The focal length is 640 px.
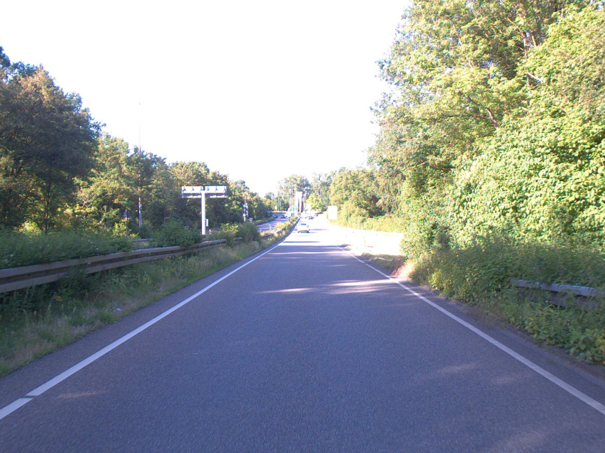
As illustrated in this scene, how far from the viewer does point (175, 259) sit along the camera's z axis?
63.5 feet

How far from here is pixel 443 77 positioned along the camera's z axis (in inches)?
841

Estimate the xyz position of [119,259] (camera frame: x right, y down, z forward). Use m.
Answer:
(-3.97, 0.69, 13.91)

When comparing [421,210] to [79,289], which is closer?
[79,289]

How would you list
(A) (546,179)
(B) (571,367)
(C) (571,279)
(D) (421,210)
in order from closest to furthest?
1. (B) (571,367)
2. (C) (571,279)
3. (A) (546,179)
4. (D) (421,210)

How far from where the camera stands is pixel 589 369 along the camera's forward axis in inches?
277

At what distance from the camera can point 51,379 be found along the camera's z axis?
21.1ft

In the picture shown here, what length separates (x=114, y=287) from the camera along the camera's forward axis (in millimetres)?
12902

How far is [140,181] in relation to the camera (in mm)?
53641

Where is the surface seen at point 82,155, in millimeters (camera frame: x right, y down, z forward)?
(-12121, -3741, 35216)

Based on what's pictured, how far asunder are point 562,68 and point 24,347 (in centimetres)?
1096

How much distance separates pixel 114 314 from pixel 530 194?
953cm

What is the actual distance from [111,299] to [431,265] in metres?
8.91

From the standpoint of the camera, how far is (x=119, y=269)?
14018 mm

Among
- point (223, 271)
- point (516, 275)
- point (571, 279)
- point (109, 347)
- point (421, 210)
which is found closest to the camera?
point (109, 347)

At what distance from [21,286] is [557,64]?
11.6m

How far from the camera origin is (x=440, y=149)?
97.0 feet

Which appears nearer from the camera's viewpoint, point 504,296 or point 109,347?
point 109,347

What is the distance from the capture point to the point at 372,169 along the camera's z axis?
30.5 meters

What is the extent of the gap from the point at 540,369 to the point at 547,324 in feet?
4.44

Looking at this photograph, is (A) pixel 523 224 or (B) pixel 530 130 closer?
(B) pixel 530 130

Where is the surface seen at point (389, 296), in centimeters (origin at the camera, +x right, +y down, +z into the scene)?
(201, 154, 1469)

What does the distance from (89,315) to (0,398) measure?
4606 millimetres
